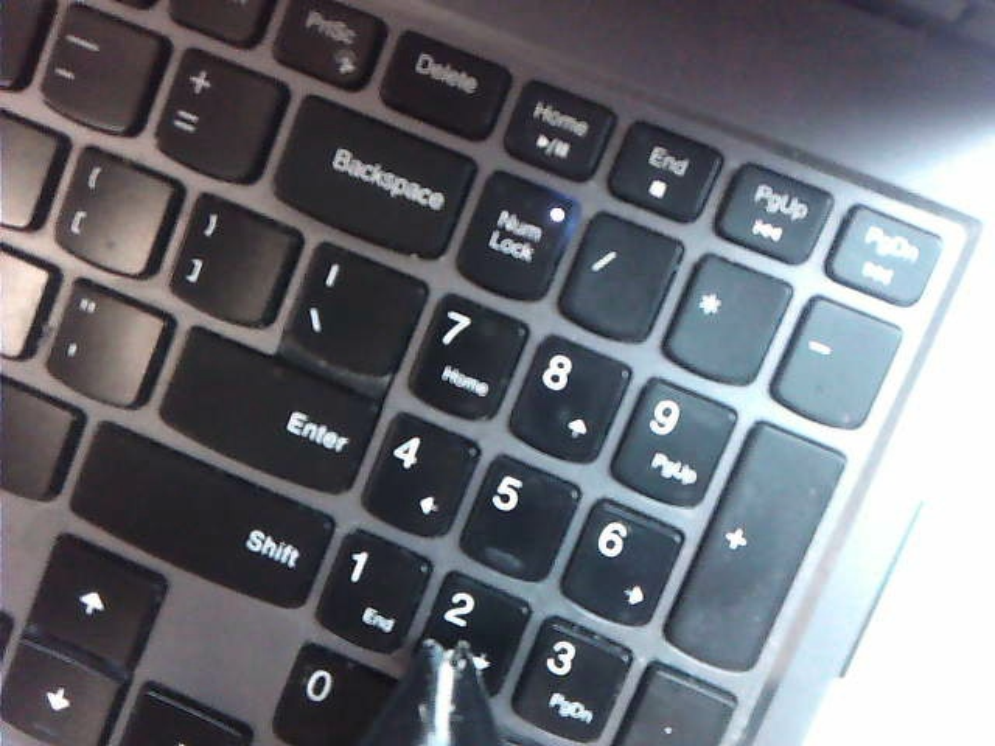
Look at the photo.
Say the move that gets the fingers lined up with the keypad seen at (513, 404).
Aiming the tool tip at the keypad seen at (513, 404) without moving forward requires 10 mm to the right and 24 mm up.
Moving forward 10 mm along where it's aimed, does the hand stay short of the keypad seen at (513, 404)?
Yes.
